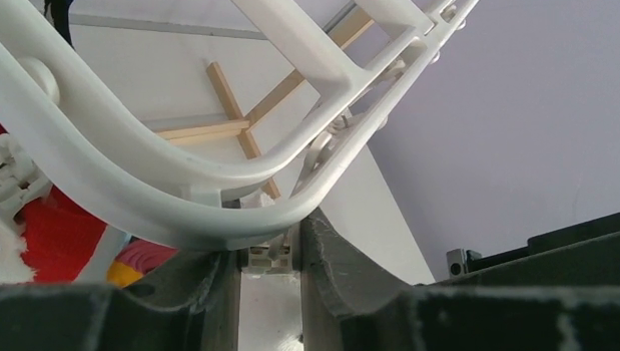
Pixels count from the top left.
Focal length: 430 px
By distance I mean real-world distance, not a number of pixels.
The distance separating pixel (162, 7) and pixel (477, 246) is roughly 77.5 centimeters.
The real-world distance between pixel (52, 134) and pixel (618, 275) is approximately 16.7 centimeters.
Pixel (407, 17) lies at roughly 21.4 centimeters from the camera.
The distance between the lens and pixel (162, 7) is 73.4 centimeters.
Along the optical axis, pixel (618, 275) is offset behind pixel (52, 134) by 5.3 centimeters.
